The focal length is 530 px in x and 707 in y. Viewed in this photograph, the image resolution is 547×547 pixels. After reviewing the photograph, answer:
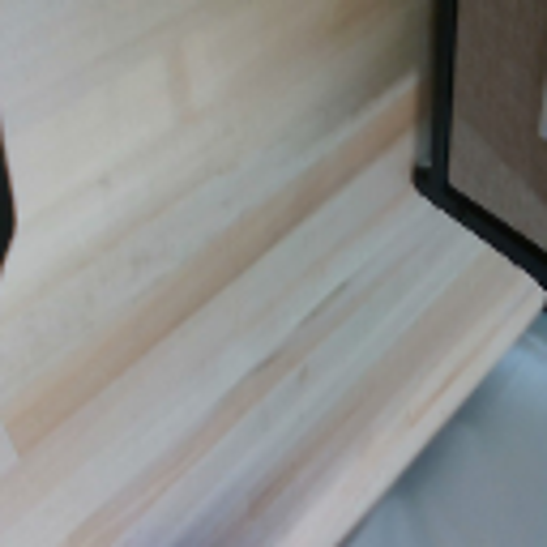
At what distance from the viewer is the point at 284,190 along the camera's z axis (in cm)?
41.1

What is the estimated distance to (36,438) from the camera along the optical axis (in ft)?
1.14

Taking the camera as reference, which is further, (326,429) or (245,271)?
(326,429)

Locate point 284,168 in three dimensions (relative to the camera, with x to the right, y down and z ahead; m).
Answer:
(0.008, -0.059, 0.404)

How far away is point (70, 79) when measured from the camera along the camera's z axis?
0.951ft

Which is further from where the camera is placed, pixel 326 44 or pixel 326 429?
pixel 326 429

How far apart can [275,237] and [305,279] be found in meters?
0.05

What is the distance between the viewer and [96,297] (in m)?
0.34

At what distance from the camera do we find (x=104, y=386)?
0.37m

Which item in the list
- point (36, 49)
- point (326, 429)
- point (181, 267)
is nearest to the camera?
point (36, 49)

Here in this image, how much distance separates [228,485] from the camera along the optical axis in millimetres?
485

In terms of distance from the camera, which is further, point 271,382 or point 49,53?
point 271,382

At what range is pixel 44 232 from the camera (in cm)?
30.8

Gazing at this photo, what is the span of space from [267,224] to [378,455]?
32.9cm

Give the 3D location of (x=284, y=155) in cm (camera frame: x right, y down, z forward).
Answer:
(0.8, -6.6, 40.0)

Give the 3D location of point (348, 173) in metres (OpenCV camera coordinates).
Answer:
(0.063, -0.063, 0.450)

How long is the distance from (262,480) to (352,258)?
184mm

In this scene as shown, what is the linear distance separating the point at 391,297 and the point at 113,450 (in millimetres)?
299

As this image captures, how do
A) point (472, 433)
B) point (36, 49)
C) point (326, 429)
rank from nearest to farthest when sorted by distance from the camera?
1. point (36, 49)
2. point (326, 429)
3. point (472, 433)

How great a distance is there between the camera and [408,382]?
0.63 metres

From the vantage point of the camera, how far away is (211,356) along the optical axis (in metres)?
0.42

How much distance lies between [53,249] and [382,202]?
29.4cm

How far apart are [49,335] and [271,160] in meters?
0.18
